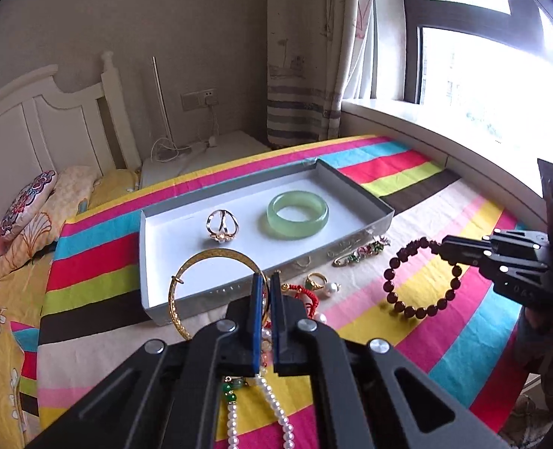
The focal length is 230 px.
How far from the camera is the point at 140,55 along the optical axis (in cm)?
67.7

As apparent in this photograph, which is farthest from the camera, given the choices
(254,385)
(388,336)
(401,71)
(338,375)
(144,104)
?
(144,104)

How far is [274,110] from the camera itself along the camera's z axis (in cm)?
85.4

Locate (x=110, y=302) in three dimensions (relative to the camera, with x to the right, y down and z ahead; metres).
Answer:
(-0.189, 0.091, 0.205)

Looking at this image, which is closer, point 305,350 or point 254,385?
point 305,350

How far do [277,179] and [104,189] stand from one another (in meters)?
0.78

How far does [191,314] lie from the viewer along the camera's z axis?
0.640 feet

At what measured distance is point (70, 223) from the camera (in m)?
0.32

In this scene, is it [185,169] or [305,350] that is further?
[185,169]

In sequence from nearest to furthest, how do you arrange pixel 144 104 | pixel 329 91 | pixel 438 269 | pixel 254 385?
1. pixel 254 385
2. pixel 438 269
3. pixel 329 91
4. pixel 144 104

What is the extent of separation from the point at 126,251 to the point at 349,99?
79.4 cm

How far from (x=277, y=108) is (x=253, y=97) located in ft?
1.00

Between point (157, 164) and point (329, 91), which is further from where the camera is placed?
point (157, 164)

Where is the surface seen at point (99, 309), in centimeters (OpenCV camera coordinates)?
(-20.3, 9.9, 19.5)

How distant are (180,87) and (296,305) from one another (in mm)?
1112

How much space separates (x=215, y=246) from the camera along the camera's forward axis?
10.60 inches

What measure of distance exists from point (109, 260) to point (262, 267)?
0.21 meters

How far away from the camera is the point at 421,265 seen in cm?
23.3

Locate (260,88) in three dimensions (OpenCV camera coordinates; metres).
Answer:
(-0.074, -0.699, 1.042)

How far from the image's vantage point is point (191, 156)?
34.75 inches

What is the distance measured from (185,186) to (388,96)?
885 millimetres

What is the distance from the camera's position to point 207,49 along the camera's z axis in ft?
2.65

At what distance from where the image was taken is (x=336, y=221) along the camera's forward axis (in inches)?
11.67
